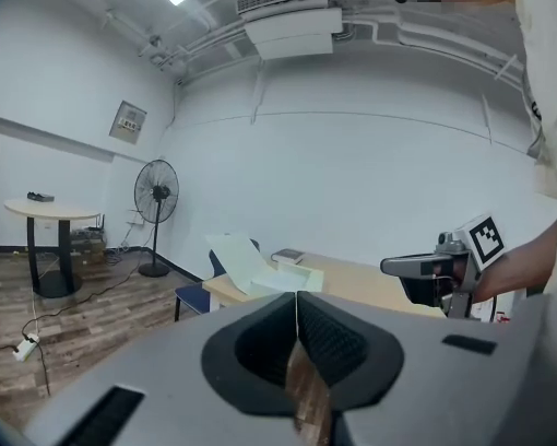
| the spot at (198, 155) depth | 202 cm |
| the spot at (293, 179) depth (from camera) | 152 cm |
| the box at (287, 276) camera distance | 82 cm |
| shallower of the spot at (319, 72) and the spot at (161, 317) | the spot at (161, 317) |
| the box at (287, 276) ↔ the spot at (319, 72) distance | 212 cm |
| the spot at (413, 185) distance from lens | 112 cm |
